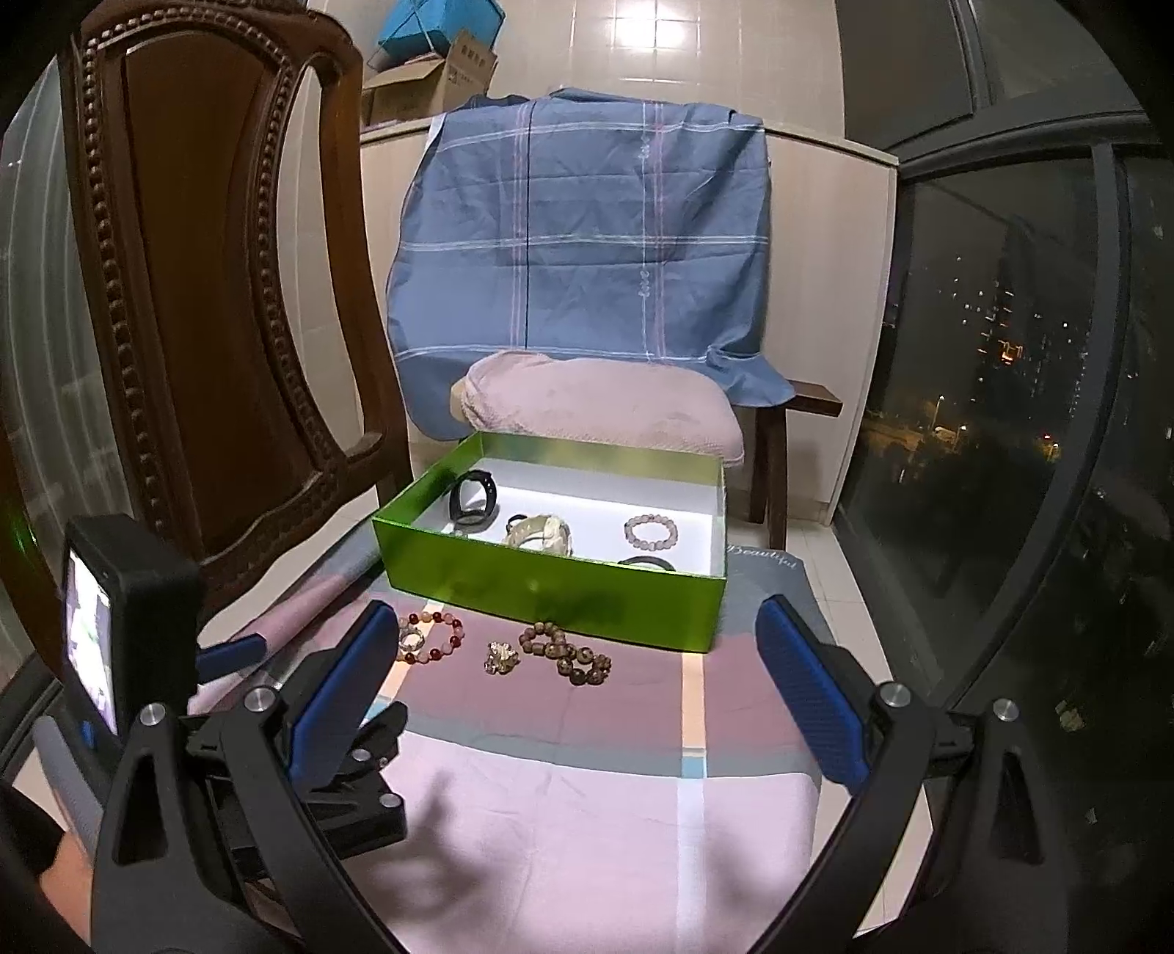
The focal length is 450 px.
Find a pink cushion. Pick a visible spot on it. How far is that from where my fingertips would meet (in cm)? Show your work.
Where the fingertips would meet: at (584, 601), depth ≈ 12.9 cm
Pink cushion: at (515, 392), depth ≈ 59.2 cm
Ahead = object depth - fingertip depth = 59.2 - 12.9 = 46.3 cm
Right of the fingertips ≈ -8.8 cm
Down from the fingertips ≈ -14.9 cm
Straight-line distance = √(ahead² + right² + down²) = √(46.3² + (-8.8)² + (-14.9)²) = 49.4 cm
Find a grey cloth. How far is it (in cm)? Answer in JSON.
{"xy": [572, 223], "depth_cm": 97.3}
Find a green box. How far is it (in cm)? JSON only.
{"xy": [593, 597], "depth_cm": 30.7}
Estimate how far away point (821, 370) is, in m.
1.048
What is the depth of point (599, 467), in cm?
48.5
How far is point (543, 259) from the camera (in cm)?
101.1
